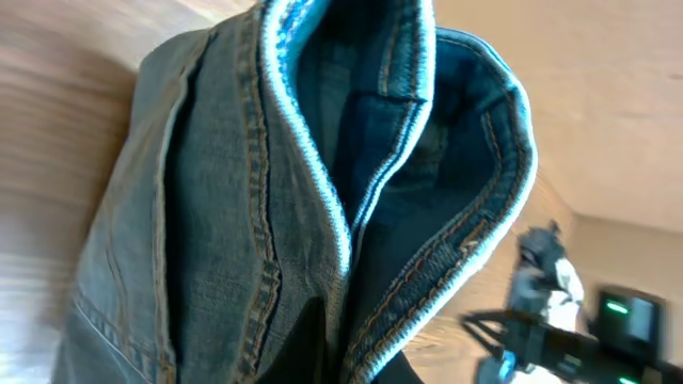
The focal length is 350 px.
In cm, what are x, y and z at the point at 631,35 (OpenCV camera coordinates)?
(30.2, -16.4, 35.8)

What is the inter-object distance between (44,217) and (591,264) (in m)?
1.31

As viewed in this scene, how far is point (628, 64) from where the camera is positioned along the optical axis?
39.8 centimetres

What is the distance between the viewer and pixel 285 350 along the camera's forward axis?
65 mm

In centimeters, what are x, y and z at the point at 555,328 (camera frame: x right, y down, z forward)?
(27.6, 17.5, 44.5)

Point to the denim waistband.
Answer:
(352, 181)

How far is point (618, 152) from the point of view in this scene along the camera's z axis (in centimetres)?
61.2

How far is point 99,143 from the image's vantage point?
0.24m

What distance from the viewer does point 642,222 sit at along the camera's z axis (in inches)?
37.87

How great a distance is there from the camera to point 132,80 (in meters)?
0.25

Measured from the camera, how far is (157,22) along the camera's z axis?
9.99 inches

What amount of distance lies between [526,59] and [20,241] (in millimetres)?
544

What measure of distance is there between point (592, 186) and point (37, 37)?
3.258ft

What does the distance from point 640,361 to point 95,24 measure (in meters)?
0.60

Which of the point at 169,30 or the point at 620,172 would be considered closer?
the point at 169,30

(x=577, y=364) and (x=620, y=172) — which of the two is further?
(x=620, y=172)

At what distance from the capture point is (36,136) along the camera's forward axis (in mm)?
219

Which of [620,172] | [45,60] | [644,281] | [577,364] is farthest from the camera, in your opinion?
[644,281]
